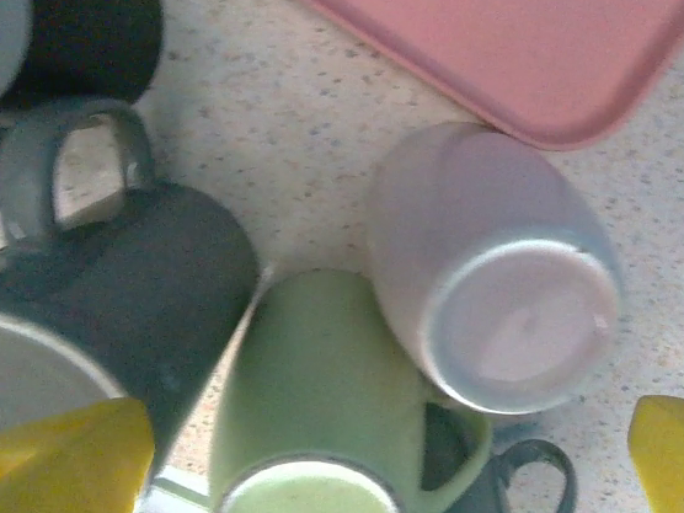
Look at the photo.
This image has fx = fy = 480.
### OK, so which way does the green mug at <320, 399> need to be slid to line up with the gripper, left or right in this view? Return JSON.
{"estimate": "right"}

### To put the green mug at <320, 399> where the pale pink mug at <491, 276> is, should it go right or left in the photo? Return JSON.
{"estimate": "right"}

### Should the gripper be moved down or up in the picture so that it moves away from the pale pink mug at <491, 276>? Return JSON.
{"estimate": "down"}

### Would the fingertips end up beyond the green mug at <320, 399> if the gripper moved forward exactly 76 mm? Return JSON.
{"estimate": true}

